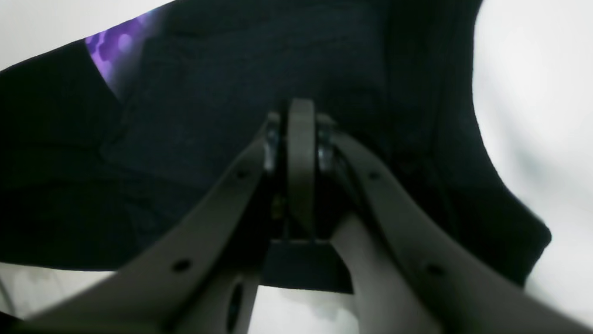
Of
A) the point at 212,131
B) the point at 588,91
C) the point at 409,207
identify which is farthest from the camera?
the point at 212,131

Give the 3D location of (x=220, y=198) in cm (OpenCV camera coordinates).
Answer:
(-1.8, 0.7, 7.8)

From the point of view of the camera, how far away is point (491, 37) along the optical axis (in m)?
0.14

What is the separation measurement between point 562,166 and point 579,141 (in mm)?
13

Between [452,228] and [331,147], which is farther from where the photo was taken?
[452,228]

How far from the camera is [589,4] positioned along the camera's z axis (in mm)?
130

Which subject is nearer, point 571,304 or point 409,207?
point 409,207

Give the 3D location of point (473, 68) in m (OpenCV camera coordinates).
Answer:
(0.081, -0.045, 0.142)

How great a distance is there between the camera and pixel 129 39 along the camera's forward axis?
221 millimetres

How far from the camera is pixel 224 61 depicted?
17.9 centimetres

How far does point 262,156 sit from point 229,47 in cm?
11.0

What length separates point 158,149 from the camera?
7.87 inches

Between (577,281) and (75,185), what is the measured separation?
325mm

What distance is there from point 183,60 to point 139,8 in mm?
67

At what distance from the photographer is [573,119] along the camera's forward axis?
0.14 metres

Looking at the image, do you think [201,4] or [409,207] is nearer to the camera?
[409,207]

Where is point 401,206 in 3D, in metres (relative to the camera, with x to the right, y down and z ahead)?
(0.024, 0.009, 0.074)

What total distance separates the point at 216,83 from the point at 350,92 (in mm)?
77

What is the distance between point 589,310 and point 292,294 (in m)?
0.15

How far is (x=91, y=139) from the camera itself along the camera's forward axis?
0.25 m

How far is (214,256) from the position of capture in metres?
0.06

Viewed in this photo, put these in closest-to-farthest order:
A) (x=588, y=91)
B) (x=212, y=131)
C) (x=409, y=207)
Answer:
(x=409, y=207) → (x=588, y=91) → (x=212, y=131)

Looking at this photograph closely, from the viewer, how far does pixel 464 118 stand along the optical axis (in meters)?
0.14
